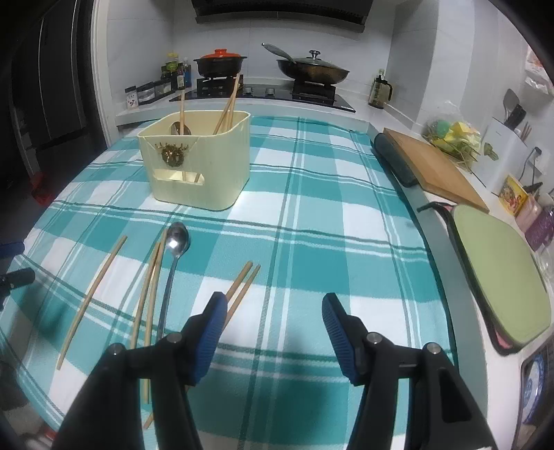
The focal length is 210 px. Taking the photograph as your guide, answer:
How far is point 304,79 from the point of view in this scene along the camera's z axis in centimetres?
67.7

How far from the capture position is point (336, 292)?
0.785 ft

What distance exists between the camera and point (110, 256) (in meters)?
0.240

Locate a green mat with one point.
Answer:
[498,270]

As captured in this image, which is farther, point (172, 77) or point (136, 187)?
point (172, 77)

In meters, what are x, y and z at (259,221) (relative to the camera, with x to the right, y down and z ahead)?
(-0.021, -0.027, 0.310)

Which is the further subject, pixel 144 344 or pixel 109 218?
pixel 109 218

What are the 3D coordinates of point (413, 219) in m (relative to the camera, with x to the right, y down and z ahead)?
(0.268, -0.038, 0.343)

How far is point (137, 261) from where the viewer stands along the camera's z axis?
0.808ft

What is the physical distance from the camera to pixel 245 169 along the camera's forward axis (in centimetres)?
34.6

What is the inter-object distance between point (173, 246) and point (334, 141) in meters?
0.513

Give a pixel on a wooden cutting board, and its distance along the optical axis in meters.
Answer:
[436,166], 0.361 meters

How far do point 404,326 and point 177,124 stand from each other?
1.567ft

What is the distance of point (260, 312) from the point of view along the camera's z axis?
0.720 feet

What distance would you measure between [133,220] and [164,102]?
0.712m

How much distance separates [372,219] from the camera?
329 millimetres

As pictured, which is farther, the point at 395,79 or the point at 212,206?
the point at 395,79

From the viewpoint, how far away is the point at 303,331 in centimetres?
20.6

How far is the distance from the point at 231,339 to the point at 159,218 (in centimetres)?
21.8

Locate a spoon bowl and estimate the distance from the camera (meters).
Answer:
(177,239), 0.256 meters
